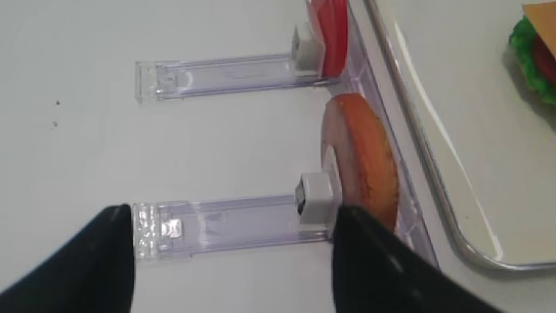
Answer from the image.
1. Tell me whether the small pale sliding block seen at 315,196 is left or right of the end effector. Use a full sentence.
To bring the tool in line with the small pale sliding block seen at 315,196, nudge it right.
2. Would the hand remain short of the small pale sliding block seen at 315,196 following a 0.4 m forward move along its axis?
no
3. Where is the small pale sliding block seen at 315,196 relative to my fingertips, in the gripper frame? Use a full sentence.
The hand-frame displacement from the fingertips to the small pale sliding block seen at 315,196 is 0.051 m right, 0.084 m down and 0.151 m forward.
